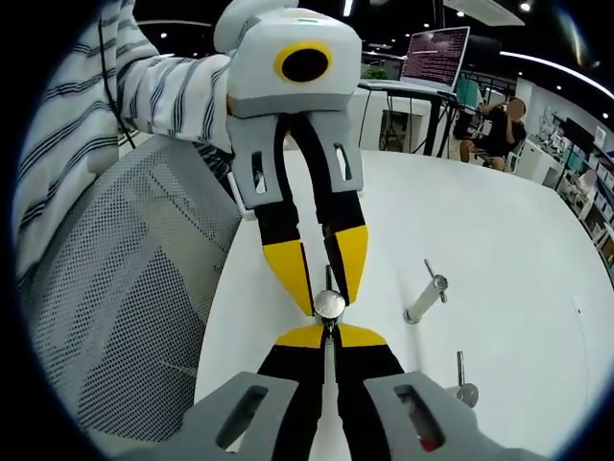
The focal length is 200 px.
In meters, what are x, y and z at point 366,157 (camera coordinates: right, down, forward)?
(0.099, -0.164, 0.405)

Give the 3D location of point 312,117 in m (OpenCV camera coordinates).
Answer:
(-0.005, -0.075, 0.115)

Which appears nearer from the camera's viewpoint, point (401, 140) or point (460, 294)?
point (460, 294)

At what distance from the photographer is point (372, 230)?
251 mm

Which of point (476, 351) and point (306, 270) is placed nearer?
point (306, 270)

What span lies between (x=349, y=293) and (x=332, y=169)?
7.4cm

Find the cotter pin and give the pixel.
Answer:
[329,326]

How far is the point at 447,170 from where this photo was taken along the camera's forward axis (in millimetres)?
384

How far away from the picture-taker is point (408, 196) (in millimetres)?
305

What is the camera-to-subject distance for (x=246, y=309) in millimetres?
178

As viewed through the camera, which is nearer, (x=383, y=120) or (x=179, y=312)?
(x=179, y=312)

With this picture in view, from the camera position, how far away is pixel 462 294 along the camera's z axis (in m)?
0.178

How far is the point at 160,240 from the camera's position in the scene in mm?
169

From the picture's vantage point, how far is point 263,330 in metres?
0.164

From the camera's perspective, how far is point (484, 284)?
18.2 centimetres

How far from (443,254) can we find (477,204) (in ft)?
0.597

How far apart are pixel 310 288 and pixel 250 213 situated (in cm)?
5.2

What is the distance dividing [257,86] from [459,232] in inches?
11.56
